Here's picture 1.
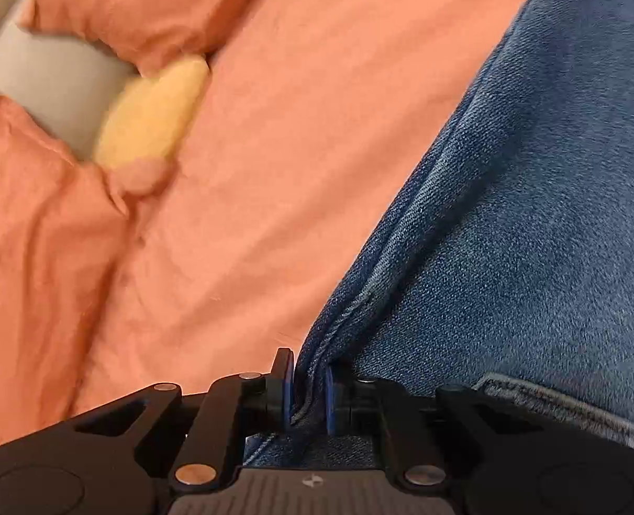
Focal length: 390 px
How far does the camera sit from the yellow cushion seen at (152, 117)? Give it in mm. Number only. 559
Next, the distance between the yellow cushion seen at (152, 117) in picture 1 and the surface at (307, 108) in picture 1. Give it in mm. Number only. 338
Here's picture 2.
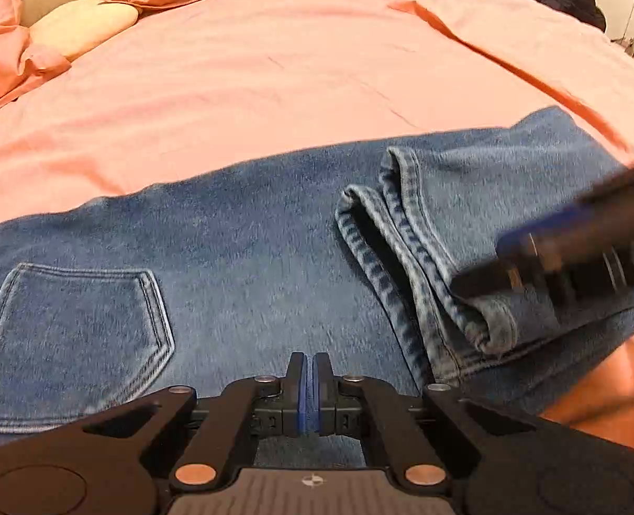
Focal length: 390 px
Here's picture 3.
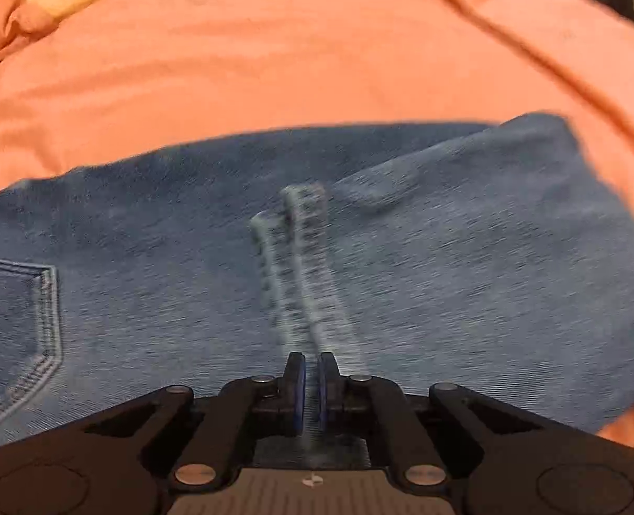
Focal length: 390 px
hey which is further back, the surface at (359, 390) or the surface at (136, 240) surface at (136, 240)
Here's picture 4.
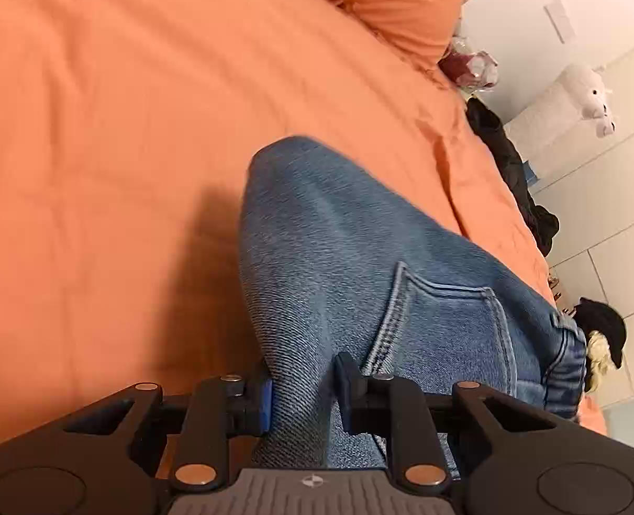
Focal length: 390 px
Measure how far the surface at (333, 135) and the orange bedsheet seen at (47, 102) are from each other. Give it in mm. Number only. 306
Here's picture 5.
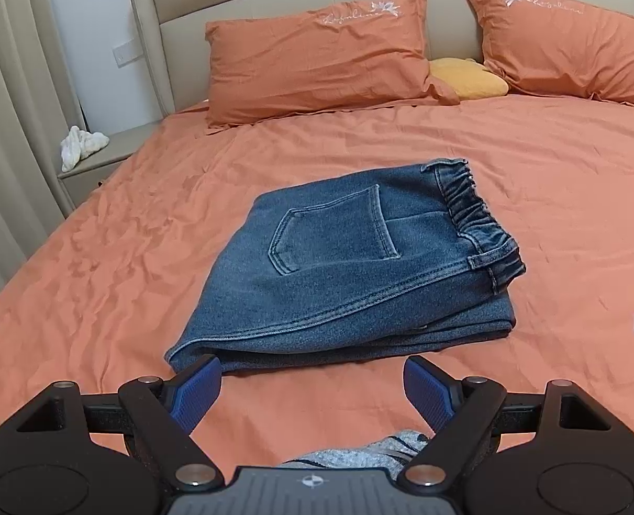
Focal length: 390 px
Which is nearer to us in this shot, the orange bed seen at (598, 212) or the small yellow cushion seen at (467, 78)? orange bed
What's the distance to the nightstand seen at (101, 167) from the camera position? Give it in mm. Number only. 1395
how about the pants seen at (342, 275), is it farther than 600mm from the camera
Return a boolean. false
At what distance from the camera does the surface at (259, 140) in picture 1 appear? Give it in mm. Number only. 386
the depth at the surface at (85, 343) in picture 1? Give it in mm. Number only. 560
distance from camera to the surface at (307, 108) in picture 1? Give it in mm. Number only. 347
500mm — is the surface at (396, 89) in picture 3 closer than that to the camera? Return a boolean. true
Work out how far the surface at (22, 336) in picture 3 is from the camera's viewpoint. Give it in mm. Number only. 189
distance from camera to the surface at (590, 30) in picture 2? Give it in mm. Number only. 558
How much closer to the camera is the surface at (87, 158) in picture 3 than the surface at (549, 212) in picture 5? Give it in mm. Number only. 219
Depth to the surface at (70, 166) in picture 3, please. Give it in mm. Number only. 286
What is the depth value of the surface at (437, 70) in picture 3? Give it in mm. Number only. 332
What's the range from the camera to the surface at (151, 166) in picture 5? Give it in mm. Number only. 989
